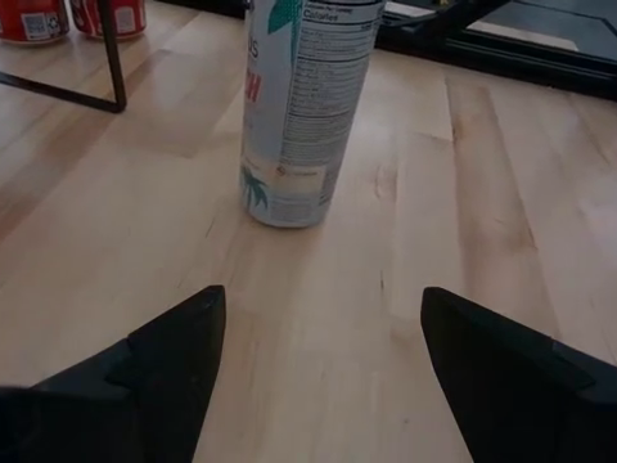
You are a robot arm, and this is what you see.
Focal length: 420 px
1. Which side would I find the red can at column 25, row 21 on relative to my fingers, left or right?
left
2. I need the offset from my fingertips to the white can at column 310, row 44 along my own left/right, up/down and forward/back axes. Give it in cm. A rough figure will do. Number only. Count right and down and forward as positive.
0, -7, 9
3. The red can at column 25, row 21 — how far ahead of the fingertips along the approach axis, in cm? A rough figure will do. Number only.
28
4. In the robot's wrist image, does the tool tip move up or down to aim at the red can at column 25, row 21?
up
